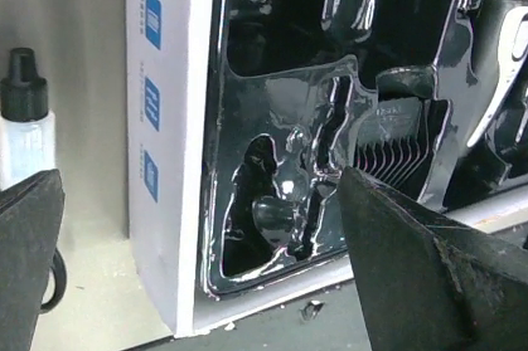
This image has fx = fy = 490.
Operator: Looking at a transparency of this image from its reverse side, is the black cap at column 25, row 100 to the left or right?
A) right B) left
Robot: A
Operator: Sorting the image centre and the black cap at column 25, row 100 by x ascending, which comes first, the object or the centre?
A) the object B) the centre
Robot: A
